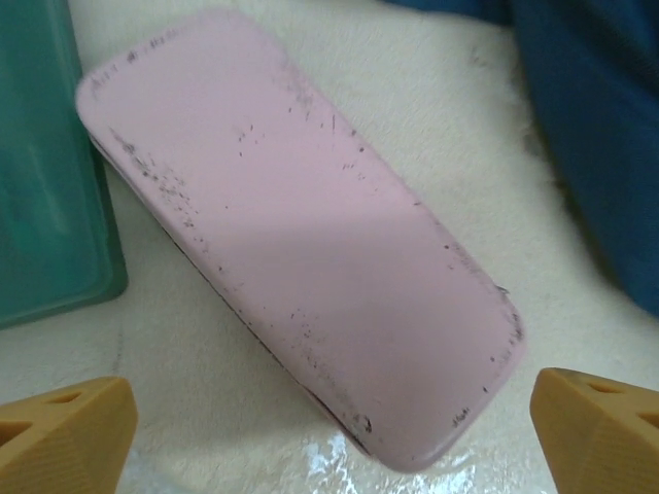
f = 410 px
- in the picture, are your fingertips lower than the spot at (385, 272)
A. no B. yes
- B
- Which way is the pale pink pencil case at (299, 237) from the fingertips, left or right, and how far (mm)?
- 11 mm left
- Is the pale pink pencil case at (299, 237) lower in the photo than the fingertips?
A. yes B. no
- B
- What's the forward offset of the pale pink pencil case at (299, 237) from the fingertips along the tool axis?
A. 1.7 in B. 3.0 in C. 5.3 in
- A
